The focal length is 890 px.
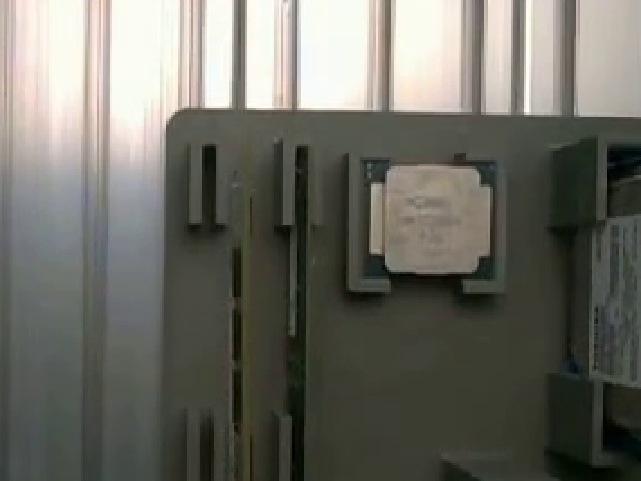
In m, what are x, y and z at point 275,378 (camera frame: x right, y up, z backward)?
(-0.019, -0.057, -0.363)

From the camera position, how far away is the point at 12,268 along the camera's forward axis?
355 mm

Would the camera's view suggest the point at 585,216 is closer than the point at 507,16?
Yes

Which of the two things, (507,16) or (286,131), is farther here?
(507,16)

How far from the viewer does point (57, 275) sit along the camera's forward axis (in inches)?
14.08

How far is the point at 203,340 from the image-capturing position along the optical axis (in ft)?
1.185

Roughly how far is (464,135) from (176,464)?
7.15 inches

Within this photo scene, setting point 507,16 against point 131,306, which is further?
point 507,16

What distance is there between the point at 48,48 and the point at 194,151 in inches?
3.26

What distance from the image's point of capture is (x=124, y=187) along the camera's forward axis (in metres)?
0.365

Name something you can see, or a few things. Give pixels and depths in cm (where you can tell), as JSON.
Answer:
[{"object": "holder", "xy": [408, 407], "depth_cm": 37.3}, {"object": "held ram", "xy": [241, 407]}]

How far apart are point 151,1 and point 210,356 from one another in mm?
151

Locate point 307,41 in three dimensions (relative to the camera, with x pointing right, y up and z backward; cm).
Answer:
(-0.7, 8.3, -38.4)

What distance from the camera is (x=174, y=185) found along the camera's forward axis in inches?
14.34

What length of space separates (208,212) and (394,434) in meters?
0.120

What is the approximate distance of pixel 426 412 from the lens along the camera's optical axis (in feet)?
1.229

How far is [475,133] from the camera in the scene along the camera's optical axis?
38.7cm

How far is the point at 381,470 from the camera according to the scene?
0.370m
